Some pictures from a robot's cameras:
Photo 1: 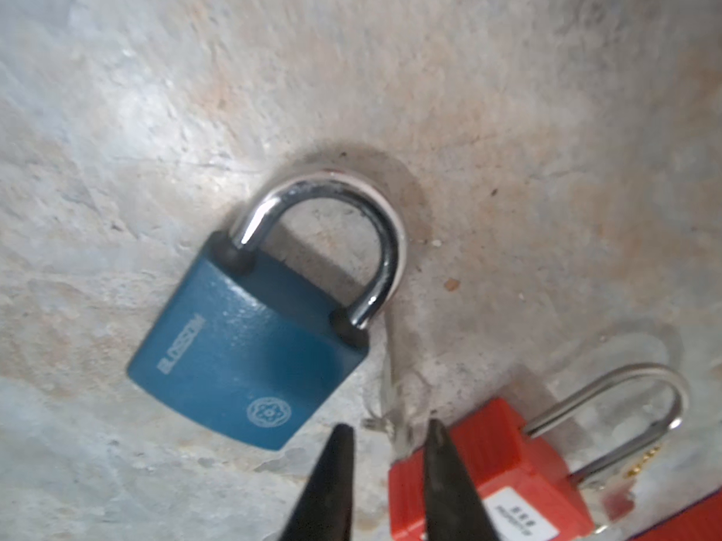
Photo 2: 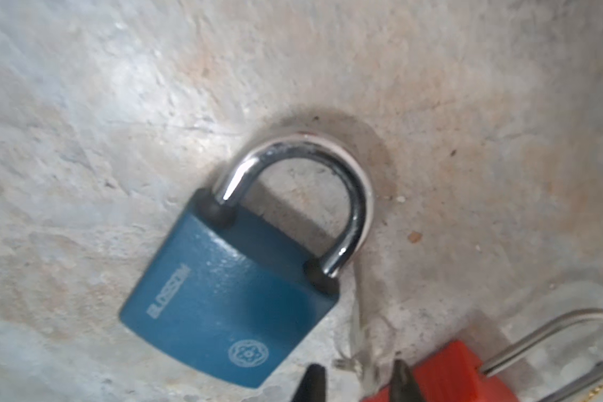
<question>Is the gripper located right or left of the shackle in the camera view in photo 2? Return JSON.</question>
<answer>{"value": "left"}</answer>
